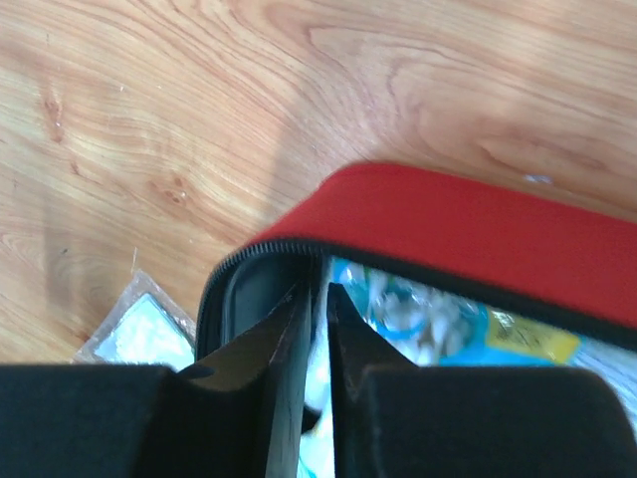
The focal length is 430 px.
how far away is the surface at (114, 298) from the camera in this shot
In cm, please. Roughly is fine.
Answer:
30 cm
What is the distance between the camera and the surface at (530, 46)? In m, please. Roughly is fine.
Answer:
0.15 m
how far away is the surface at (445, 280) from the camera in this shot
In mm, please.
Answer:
98 mm
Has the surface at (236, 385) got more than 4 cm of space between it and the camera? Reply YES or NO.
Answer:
YES
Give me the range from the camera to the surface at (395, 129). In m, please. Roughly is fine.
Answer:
0.18 m
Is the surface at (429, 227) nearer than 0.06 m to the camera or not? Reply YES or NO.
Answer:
NO
